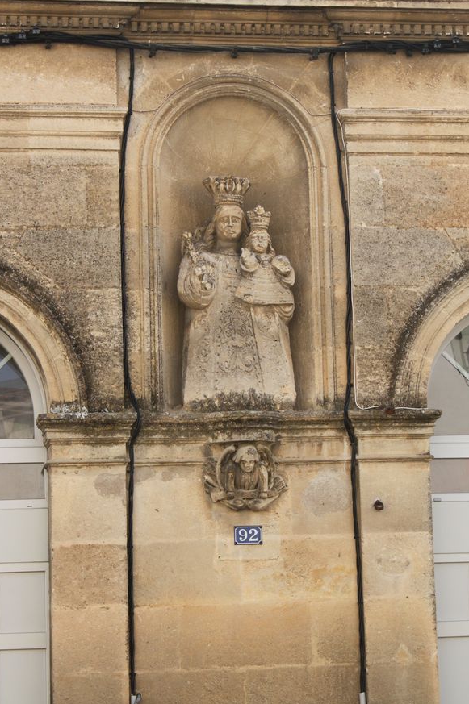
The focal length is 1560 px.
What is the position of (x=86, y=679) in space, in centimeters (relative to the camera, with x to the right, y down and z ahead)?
(-94, 208, 993)

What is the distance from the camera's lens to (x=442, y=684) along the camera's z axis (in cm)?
1055

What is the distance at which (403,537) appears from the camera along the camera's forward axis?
10.3 m

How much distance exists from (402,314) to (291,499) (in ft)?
4.81

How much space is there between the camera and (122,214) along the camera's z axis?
10.5 metres

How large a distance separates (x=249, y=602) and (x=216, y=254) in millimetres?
2352

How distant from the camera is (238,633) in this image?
10.2m

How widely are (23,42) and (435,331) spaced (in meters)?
3.40

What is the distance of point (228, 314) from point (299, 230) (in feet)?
2.87

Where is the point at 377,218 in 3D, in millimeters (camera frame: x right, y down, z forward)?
(977, -911, 10686)

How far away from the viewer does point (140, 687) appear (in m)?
10.0

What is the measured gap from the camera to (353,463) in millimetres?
10420

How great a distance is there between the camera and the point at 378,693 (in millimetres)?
10167

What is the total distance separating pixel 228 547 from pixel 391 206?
258 cm

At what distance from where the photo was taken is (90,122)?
415 inches

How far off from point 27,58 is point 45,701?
169 inches

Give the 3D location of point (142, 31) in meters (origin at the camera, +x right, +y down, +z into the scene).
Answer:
(-0.63, -2.20, 10.68)

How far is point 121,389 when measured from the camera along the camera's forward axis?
33.7ft
